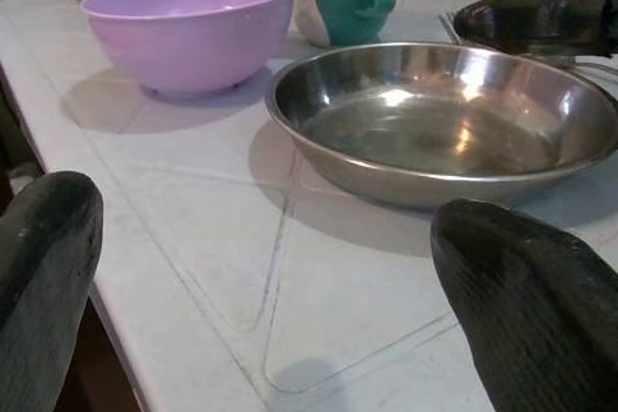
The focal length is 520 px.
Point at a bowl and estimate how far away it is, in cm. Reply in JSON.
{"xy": [187, 32], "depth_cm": 29.8}
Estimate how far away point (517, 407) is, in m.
0.07
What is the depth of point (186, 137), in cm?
29.7
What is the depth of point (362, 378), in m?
0.15
